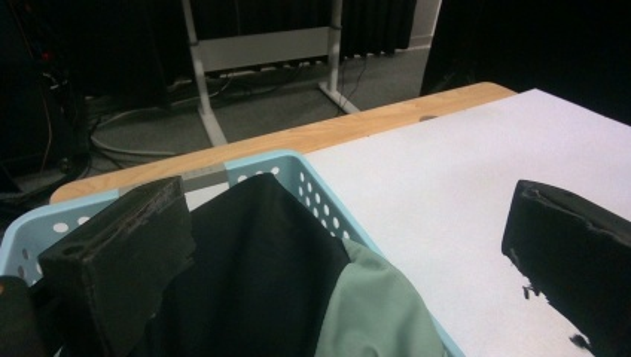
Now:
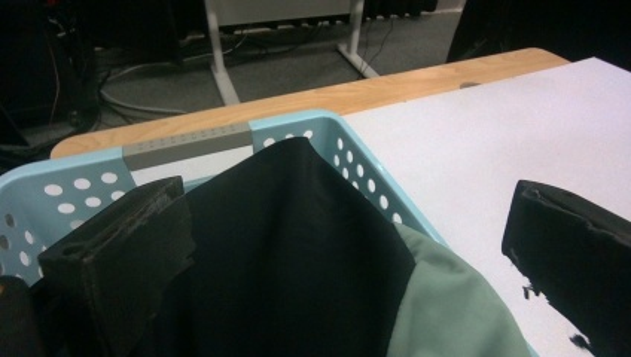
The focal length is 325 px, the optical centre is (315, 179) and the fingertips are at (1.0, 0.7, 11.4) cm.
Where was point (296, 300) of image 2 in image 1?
[257, 299]
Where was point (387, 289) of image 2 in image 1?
[324, 284]
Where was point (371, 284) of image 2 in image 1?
[312, 282]
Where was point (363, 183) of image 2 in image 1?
[321, 208]
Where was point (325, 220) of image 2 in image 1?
[282, 237]
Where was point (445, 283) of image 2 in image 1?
[369, 277]
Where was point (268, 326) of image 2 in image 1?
[236, 321]
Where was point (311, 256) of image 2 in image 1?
[269, 265]
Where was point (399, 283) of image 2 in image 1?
[332, 279]
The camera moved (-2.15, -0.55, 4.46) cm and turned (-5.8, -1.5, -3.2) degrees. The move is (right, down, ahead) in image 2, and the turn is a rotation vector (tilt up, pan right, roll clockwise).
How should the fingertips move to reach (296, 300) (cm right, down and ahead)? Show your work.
Same point in image 1: (257, 299)
Lens distortion: small
Corrected for the turn = (257, 299) rotated by (5.8, 1.5, 3.2) degrees = (262, 259)
Parallax in y = 259 - 300 = -41 px
Pixels from centre = 259 - 179 = 80 px
Depth = (focal length · move down - pixels from centre · move ahead) / parallax = (325 · (-0.55) - 80 · 4.46) / (-41) = (-178.75 - 356.8) / (-41) = -535.55 / (-41) = 13.1 cm
Right of the camera = (x - centre x) · depth / focal length = (296 - 315) · 13.1 / 325 = -0.8 cm
Down from the camera = (y - centre y) · depth / focal length = (300 - 179) · 13.1 / 325 = 4.9 cm
Offset = (right, down, depth) - fingertips = (-0.8, 4.9, 13.1) - (1.0, 0.7, 11.4) = (-1.8, 4.2, 1.7) cm
Between the fingers? no
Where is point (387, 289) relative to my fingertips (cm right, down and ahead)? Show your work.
Same point in image 1: (324, 284)
Lens distortion: small
Corrected for the turn = (324, 284) rotated by (5.8, 1.5, 3.2) degrees = (327, 249)
Parallax in x = 327 - 387 = -60 px
Pixels from centre = 327 - 315 = 12 px
Depth = (focal length · move right - pixels from centre · move ahead) / parallax = (325 · (-2.15) - 12 · 4.46) / (-60) = (-698.75 - 53.52) / (-60) = -752.27 / (-60) = 12.5 cm
Right of the camera = (x - centre x) · depth / focal length = (387 - 315) · 12.5 / 325 = 2.8 cm
Down from the camera = (y - centre y) · depth / focal length = (289 - 179) · 12.5 / 325 = 4.2 cm
Offset = (right, down, depth) - fingertips = (2.8, 4.2, 12.5) - (1.0, 0.7, 11.4) = (1.8, 3.5, 1.1) cm
Between the fingers? no
